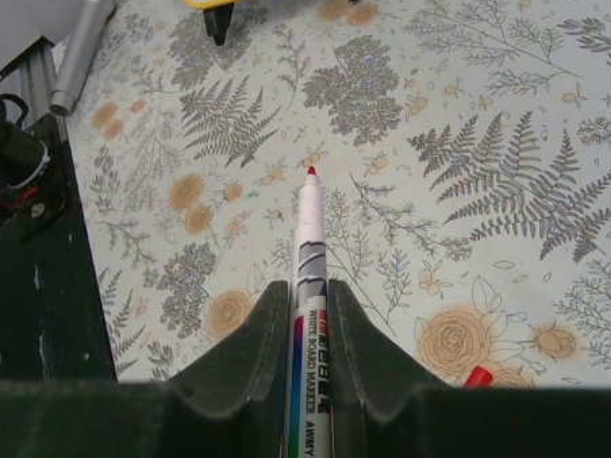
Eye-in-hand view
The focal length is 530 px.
Question: From where the camera stands, is the point at <142, 130> or the point at <43, 26> closer?
Answer: the point at <142, 130>

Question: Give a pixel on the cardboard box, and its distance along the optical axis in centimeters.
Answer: I can't answer that: there isn't a cardboard box in the photo.

Question: If you stretched a string from the whiteboard marker at <310, 226> straight to the point at <50, 206>, how long would it be? Round it.
Answer: 51 cm

Question: Estimate depth: the point at <415, 377>. Round it.
Answer: 8 cm

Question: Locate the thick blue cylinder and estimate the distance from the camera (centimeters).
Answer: This image doesn't seem to have a thick blue cylinder in it.

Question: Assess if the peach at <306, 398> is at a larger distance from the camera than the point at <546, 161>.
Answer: I don't see any peach in this image.

